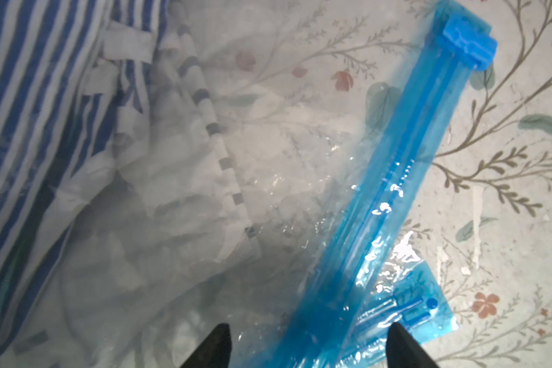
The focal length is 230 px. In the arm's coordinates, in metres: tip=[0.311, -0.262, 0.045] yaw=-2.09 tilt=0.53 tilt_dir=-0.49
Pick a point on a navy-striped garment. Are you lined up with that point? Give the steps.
Navy-striped garment: at (66, 54)
Going straight down, the gripper lands at: (308, 307)
Error right in the picture ≈ -0.120 m
Error up in the picture ≈ 0.123 m
Picture right, in the arm's axes = (cos(yaw), sin(yaw)) = (cos(-2.09), sin(-2.09)) = (-0.496, -0.868)
Picture up, in the arm's axes = (-sin(yaw), cos(yaw)) = (0.868, -0.496)
Move = error right * picture right + error up * picture up = -0.120 * (-0.496, -0.868) + 0.123 * (0.868, -0.496) = (0.166, 0.043) m
Target = tip + move = (0.311, -0.262) + (0.166, 0.043) = (0.477, -0.219) m
Length of the move = sqrt(0.166^2 + 0.043^2) = 0.171 m
Lined up (within 0.02 m)? 0.171 >= 0.02, so no
